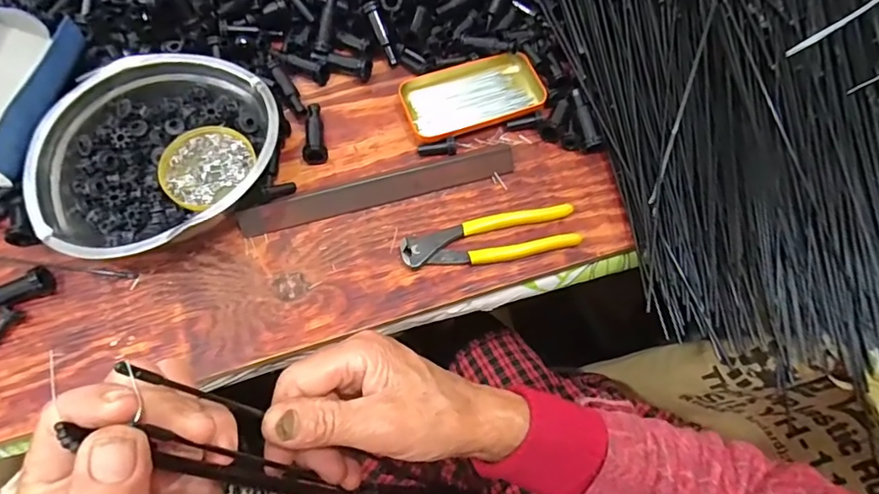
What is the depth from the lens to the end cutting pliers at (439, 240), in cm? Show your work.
Edge pixels: (402, 260), (571, 204)
Real span across the view ≈ 16.4 cm
Span in pixels = √((571 − 402)² + (260 − 204)²) = 178 px
Focal length ≈ 530 px
Depth = focal length × real span / span in pixels = 530 × 16.4 / 178 = 48.8 cm
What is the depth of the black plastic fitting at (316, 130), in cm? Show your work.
Edge pixels: (315, 103), (315, 164)
Real span across the view ≈ 6.2 cm
Span in pixels = 164 − 103 = 61 px
Depth = focal length × real span / span in pixels = 530 × 6.2 / 61 = 53.9 cm
